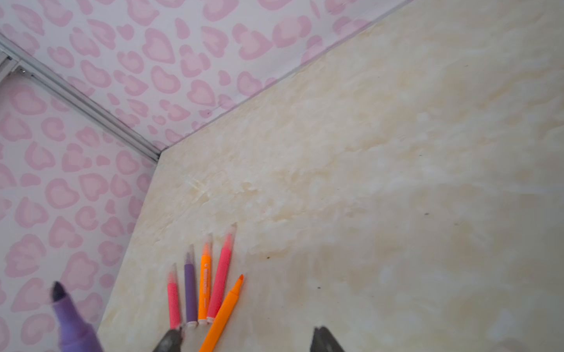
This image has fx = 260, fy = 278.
What distance separates the purple pen seen at 78,340 from the camera?
105 mm
Tell me the distance from the viewpoint to the uncapped orange pen seen at 220,323.
324 mm
Quick check: how far is pixel 90,57 from the uncapped orange pen seen at 220,323?
623 mm
Is pixel 251,304 nearer the camera than pixel 90,57, or is it the reverse?
Pixel 251,304
